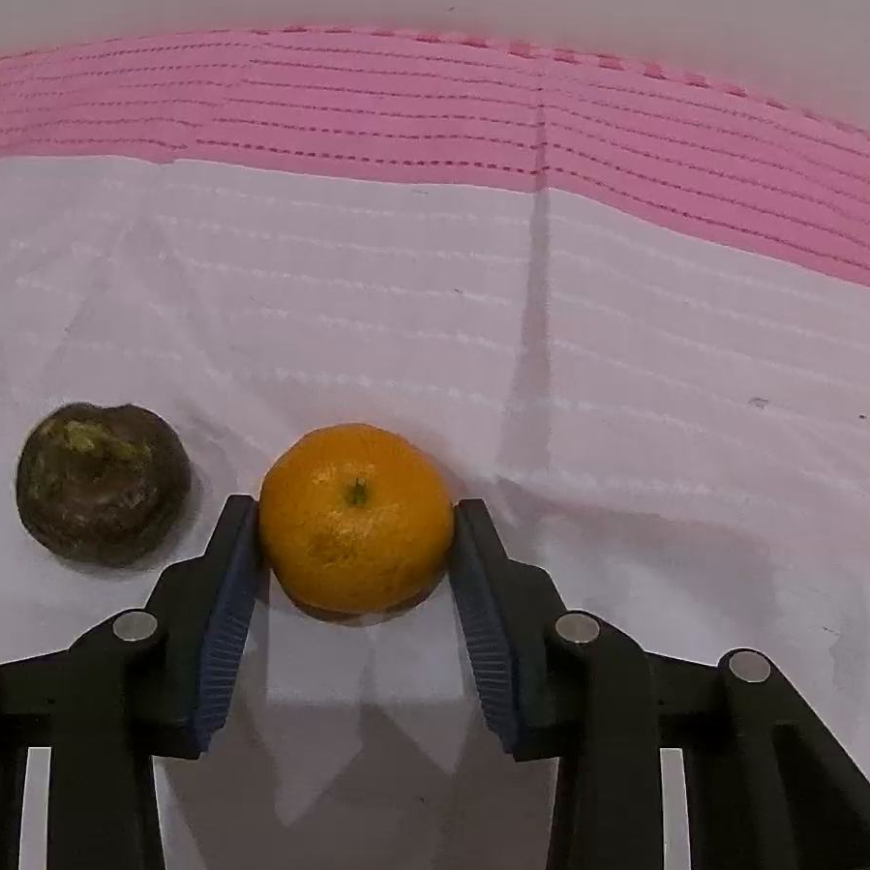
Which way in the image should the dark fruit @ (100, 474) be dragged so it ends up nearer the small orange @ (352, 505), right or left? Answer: right
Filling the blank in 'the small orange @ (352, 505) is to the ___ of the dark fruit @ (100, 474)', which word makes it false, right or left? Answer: left
